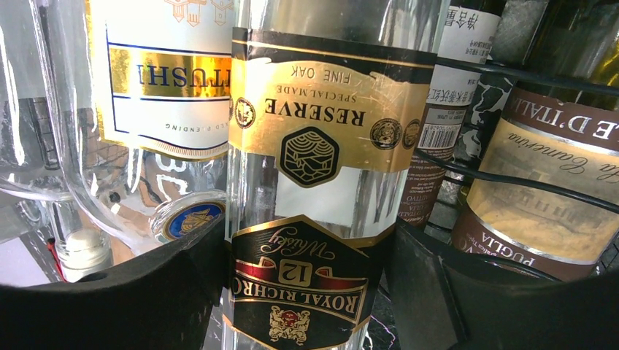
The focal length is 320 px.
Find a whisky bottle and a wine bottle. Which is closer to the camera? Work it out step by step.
Whisky bottle: at (333, 58), depth ≈ 8.7 cm
Wine bottle: at (521, 224), depth ≈ 16.1 cm
Depths: 8.7 < 16.1
Answer: whisky bottle
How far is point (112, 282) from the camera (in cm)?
6.7
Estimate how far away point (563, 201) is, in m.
0.15
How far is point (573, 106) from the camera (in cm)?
13.7
